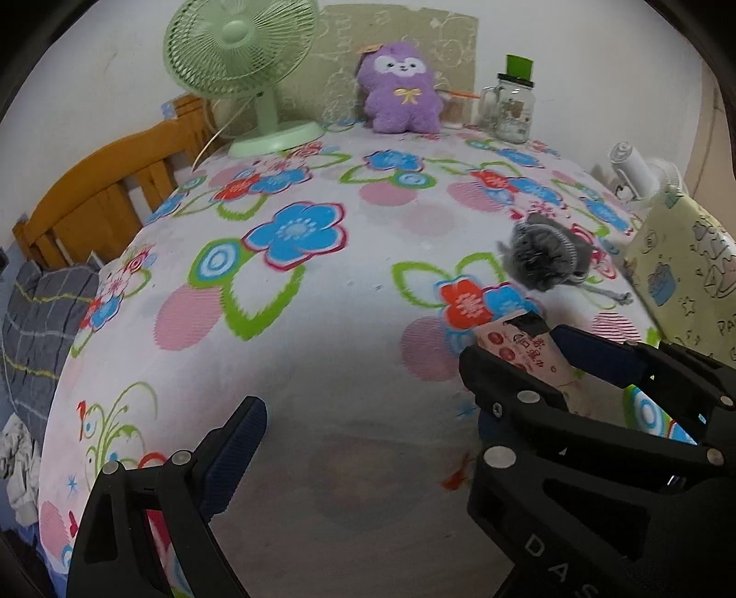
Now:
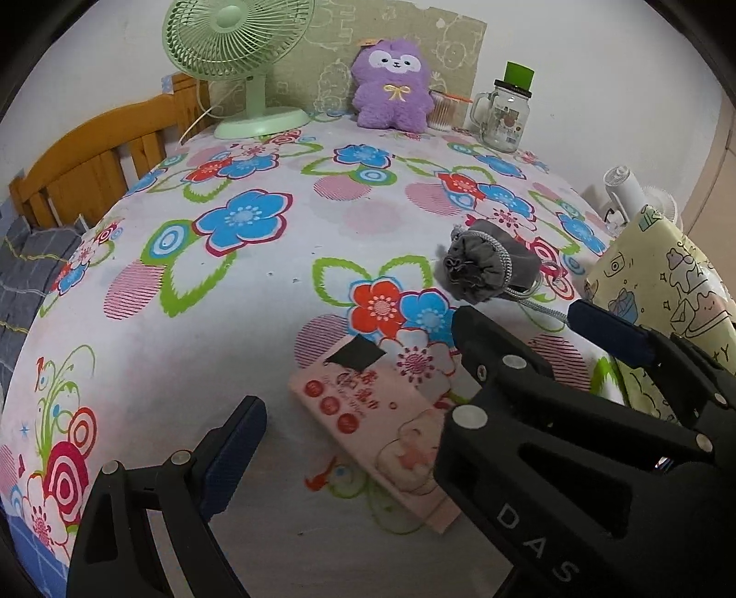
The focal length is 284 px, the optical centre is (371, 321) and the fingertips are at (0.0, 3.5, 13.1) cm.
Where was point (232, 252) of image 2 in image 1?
[298, 265]
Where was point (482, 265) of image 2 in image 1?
[552, 255]
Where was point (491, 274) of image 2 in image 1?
[561, 263]
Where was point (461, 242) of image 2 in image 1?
[528, 236]
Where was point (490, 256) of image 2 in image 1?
[557, 246]
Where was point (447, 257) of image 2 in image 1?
[517, 252]
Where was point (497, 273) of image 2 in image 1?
[565, 261]
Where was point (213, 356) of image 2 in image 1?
[306, 376]
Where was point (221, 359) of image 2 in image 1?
[317, 378]
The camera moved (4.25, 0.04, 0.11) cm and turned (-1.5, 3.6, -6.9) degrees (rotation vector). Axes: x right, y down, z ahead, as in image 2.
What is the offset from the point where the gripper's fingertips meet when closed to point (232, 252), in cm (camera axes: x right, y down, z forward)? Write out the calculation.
Same point in image 1: (298, 265)
Lens distortion: too large to triangulate
Depth by eye ≈ 18.0 cm
Right of the camera ≈ -9.8 cm
Down from the camera ≈ -4.9 cm
Offset = (right, down, depth) − fingertips = (-9.8, -4.9, 18.0) − (0.0, 3.5, 13.1) = (-9.8, -8.4, 4.9) cm
Between the fingers? no
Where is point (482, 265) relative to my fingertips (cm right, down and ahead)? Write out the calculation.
Same point in image 1: (552, 255)
Lens distortion: too large to triangulate
Depth by eye ≈ 14.9 cm
Right of the camera ≈ 6.3 cm
Down from the camera ≈ -3.1 cm
Offset = (right, down, depth) − fingertips = (6.3, -3.1, 14.9) − (0.0, 3.5, 13.1) = (6.3, -6.6, 1.8) cm
Between the fingers? no
